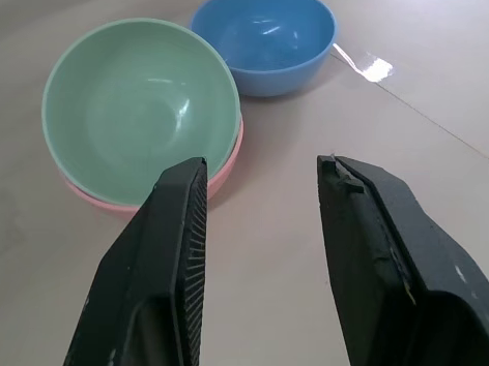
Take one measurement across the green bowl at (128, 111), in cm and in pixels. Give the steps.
Actual span ≈ 12.6 cm
Edge pixels: (47, 143), (229, 73)
Span in pixels = sqrt((229 - 47)^2 + (143 - 73)^2) = 195 px
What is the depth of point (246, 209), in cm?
30.8
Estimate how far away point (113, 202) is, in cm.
25.4
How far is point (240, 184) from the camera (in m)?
0.32
